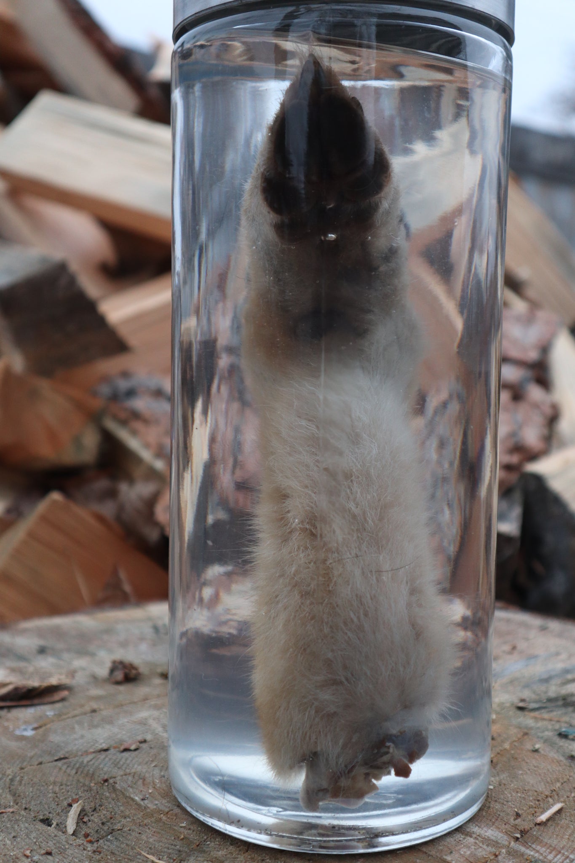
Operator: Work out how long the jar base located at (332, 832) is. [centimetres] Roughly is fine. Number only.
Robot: 7
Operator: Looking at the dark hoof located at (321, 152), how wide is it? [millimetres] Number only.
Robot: 27
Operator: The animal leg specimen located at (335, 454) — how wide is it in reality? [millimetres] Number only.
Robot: 36
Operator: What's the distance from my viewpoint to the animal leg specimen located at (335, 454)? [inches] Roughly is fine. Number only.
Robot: 12
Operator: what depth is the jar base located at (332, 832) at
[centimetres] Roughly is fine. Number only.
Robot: 29
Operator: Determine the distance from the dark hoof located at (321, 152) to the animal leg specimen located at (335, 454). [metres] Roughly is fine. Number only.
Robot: 0.07
